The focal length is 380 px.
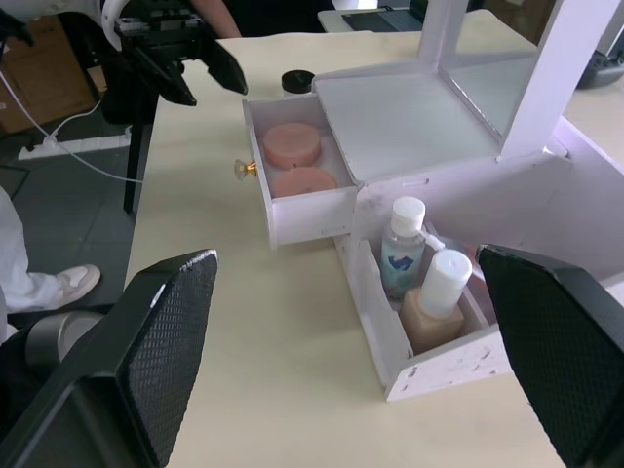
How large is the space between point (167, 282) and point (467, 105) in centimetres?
33.9

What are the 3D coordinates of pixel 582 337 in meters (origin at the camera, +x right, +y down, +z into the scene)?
(0.047, 0.019, 0.065)

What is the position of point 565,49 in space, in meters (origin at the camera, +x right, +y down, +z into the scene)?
(0.150, -0.106, 0.222)

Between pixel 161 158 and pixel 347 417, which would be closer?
pixel 347 417

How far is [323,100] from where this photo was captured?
1.139 feet

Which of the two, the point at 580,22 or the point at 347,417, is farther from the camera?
the point at 347,417

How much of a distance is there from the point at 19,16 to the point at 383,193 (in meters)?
0.37

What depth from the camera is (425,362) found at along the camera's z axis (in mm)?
239

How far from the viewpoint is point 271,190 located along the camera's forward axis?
325 mm

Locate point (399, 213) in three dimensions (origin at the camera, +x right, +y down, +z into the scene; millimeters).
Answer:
(61, -11, 266)

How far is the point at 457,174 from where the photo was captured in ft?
0.93

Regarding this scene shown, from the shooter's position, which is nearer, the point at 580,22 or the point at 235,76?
the point at 580,22

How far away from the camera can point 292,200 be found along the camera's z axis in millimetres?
276

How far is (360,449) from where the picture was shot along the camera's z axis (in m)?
0.27

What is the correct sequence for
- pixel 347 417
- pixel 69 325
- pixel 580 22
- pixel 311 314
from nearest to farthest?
1. pixel 580 22
2. pixel 347 417
3. pixel 311 314
4. pixel 69 325

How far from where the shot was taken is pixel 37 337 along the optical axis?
39.9 centimetres

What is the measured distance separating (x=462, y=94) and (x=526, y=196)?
0.355 feet

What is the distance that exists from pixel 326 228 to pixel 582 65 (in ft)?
0.65

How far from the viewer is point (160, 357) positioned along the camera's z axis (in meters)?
0.07

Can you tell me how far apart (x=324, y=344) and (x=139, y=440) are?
0.27 meters

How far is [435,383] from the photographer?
0.920 ft

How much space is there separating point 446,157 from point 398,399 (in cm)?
18.8

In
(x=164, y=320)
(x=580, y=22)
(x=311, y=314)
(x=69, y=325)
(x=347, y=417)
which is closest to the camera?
(x=164, y=320)
